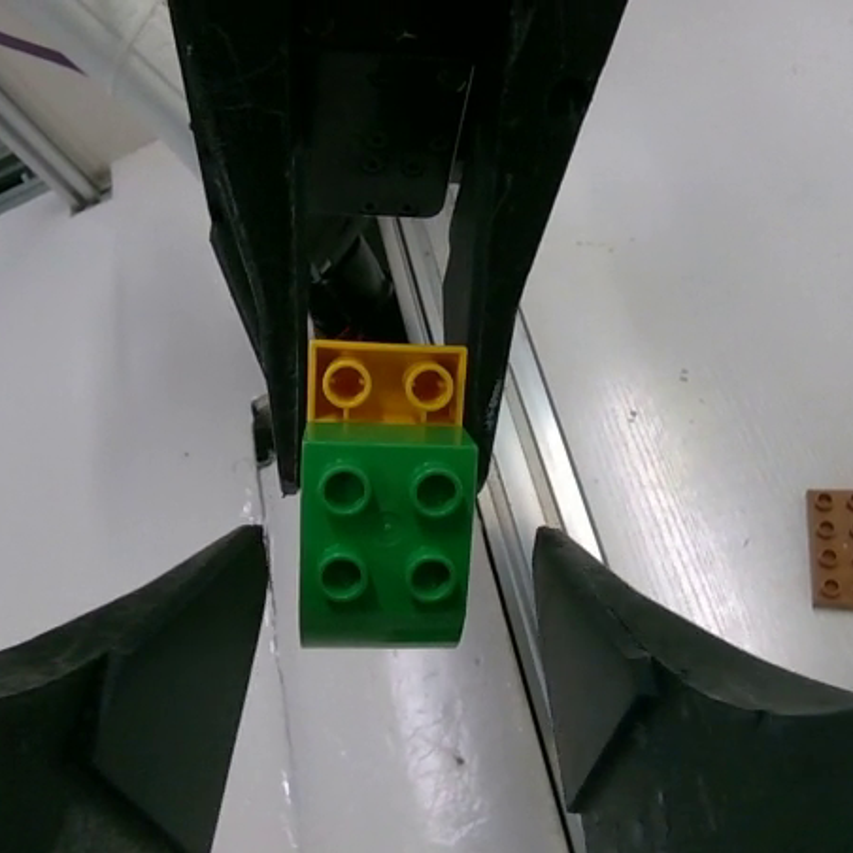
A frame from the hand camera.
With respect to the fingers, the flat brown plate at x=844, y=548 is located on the right.
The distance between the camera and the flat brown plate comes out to 0.39 meters.
